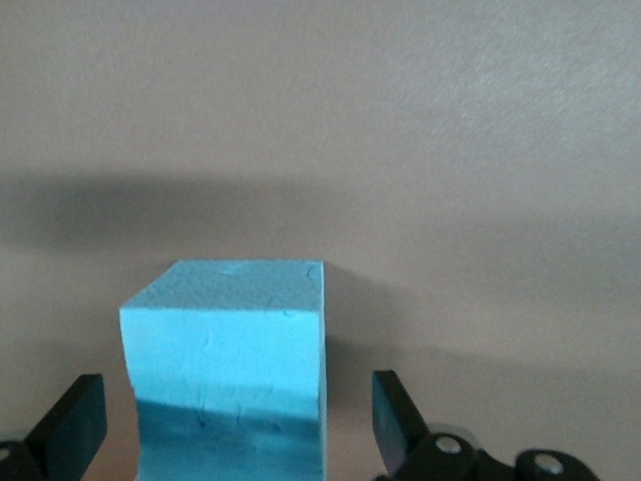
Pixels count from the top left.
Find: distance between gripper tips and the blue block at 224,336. Approximately 44 mm.
